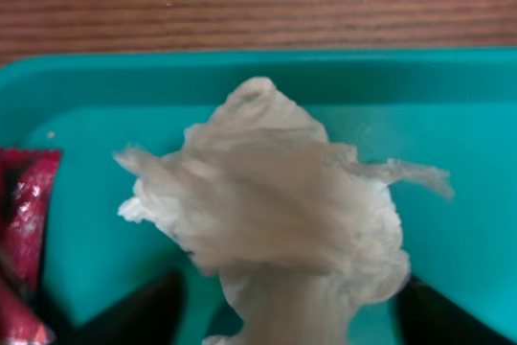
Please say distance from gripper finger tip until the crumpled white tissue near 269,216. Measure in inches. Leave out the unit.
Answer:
0.9
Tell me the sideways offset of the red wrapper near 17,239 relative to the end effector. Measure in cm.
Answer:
left: 9.2
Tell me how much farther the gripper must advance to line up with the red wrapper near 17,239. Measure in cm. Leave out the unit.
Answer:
1.3
